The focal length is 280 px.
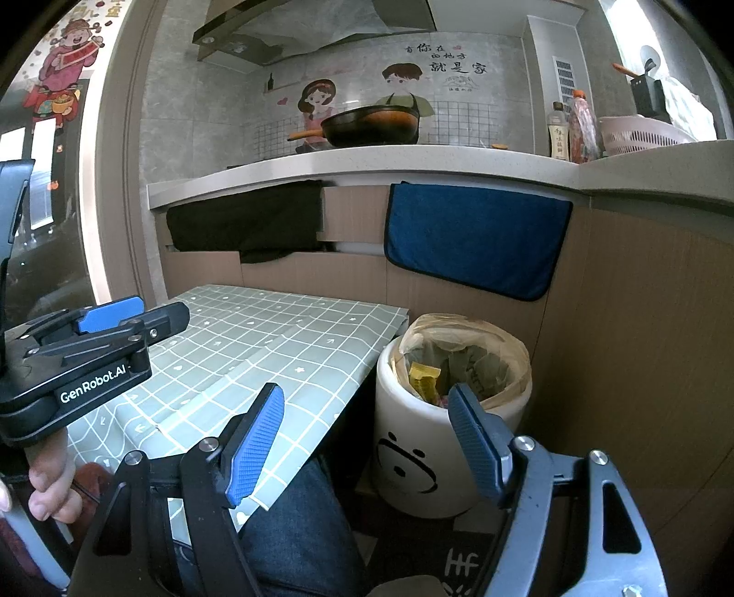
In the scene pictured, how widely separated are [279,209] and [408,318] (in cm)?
40.7

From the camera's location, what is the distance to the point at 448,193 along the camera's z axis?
503mm

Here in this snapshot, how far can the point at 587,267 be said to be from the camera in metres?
0.397

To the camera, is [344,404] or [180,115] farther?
[180,115]

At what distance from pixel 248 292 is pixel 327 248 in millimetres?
257

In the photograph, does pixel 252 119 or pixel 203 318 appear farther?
pixel 252 119

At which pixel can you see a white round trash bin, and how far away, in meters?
(412, 464), 0.337 meters

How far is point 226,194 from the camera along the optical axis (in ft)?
2.322

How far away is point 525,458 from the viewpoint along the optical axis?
6.7 centimetres

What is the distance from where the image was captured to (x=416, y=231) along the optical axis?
21.71 inches

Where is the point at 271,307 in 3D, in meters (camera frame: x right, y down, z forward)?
(-0.216, -0.008, 0.627)

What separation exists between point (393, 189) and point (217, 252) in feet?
1.887

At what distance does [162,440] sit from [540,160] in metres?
0.720

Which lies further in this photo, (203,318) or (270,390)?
(203,318)

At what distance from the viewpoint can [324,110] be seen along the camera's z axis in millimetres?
1015

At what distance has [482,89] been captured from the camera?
76.8 cm

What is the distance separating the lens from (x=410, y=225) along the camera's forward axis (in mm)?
550

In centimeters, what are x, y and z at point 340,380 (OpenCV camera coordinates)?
(-3.5, 9.8, 39.1)
